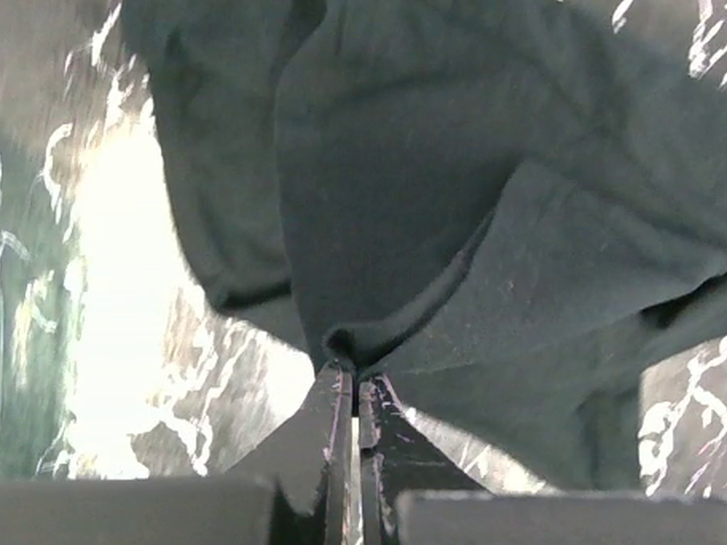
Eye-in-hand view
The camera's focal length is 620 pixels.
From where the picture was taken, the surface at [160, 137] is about 0.28 metres away.
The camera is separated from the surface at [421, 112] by 0.29 metres.
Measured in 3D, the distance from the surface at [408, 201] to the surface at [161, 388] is 0.15 metres.
